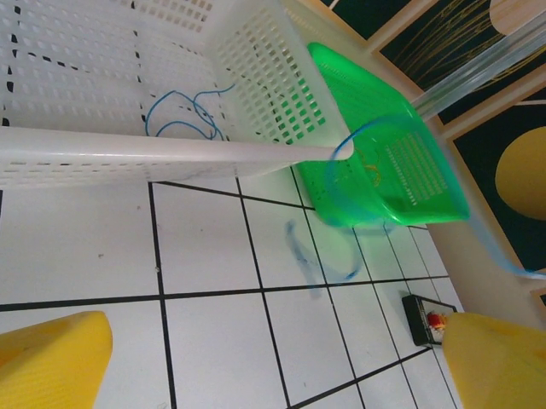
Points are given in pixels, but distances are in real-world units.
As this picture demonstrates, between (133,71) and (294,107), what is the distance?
0.551 ft

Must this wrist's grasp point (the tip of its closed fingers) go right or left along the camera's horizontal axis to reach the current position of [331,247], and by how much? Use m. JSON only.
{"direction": "right", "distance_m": 0.074}

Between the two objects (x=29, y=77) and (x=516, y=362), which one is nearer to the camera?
(x=516, y=362)

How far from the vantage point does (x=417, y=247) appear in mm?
613

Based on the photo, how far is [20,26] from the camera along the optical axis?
0.267 m

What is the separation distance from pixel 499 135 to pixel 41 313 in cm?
80.3

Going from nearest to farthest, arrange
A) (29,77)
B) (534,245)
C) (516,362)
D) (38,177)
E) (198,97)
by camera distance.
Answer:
(516,362), (38,177), (29,77), (198,97), (534,245)

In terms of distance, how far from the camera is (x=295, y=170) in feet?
1.473

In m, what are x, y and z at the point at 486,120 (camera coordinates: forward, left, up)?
(0.704, -0.454, 0.181)

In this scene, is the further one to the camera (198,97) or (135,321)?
(198,97)

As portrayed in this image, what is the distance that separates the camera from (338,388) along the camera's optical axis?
0.322m

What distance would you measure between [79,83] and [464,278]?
0.738 metres

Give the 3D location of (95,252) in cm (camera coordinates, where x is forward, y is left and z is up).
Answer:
(22.8, 12.0, -3.1)

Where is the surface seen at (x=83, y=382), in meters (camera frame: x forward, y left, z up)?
(0.082, 0.046, -0.043)

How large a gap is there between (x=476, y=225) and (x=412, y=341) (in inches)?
14.28

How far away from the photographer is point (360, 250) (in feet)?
1.541

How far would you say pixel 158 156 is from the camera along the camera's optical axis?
0.553 feet

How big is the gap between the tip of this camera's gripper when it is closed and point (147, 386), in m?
0.164

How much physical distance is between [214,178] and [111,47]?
159 millimetres

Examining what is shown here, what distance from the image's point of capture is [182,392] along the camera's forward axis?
22.5 cm

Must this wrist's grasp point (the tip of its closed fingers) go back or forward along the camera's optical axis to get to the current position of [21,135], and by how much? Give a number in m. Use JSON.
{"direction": "forward", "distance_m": 0.033}

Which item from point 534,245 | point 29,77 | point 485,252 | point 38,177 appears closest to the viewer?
point 38,177

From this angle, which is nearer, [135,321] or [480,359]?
[480,359]

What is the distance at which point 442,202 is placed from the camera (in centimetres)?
61.4

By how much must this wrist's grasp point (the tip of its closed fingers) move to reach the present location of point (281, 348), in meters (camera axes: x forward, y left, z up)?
(0.204, -0.007, -0.092)

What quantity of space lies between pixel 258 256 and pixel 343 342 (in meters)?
0.134

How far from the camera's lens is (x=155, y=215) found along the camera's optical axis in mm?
274
